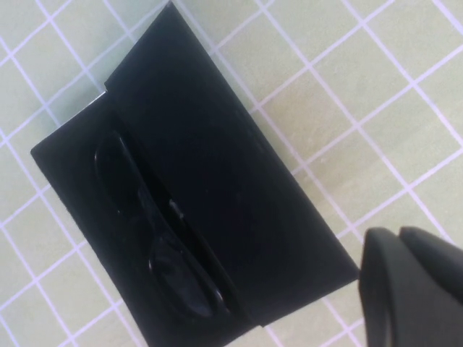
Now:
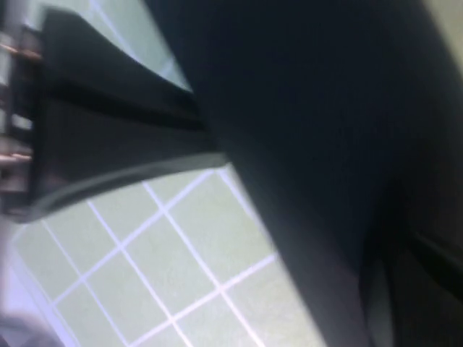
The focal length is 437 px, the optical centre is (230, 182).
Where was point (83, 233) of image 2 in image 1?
out of view
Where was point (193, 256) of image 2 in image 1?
[53, 313]
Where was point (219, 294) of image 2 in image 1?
[70, 340]
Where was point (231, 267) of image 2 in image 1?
[80, 319]
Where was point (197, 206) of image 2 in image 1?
[61, 275]
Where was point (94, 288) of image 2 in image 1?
out of view
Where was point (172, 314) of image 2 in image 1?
out of view
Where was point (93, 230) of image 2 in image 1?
out of view
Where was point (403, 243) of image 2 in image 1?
on the gripper
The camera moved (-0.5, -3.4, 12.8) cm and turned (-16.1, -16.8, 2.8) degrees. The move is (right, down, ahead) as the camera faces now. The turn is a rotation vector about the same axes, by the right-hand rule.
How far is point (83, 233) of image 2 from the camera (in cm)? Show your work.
Match in image 1: out of view, so can't triangulate
Depth ≈ 24.7 cm
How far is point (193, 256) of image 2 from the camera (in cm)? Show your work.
Match in image 1: (53, 313)
Lens distortion: small
Corrected for the turn = (53, 313) rotated by (16.1, 16.8, -2.8) degrees = (198, 186)
Shift in y = 186 − 256 = -70 px
Pixels from centre = 186 − 182 = 4 px
Depth = (focal length × move down − pixels from centre × move ahead) ÷ shift = (437 × (-3.4) − 4 × 12.8) ÷ (-70) = (-1485.8 − 51.2) ÷ (-70) = -1537 ÷ (-70) = 22.0 cm
